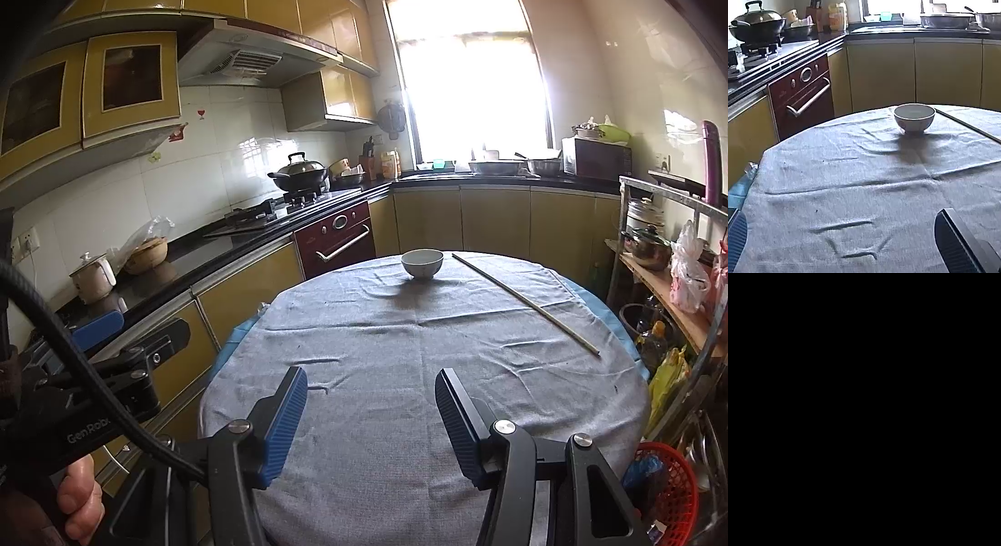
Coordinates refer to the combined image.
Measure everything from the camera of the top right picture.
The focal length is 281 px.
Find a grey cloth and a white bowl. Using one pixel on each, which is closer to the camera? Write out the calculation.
Grey cloth: pixel (885, 235), depth ≈ 42.6 cm
White bowl: pixel (913, 118), depth ≈ 68.9 cm
Comparison: 42.6 < 68.9
Closer to the camera: grey cloth
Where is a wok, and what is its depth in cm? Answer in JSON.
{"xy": [757, 25], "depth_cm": 119.2}
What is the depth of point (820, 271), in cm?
37.4
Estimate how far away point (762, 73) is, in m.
0.848
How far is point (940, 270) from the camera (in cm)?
34.5
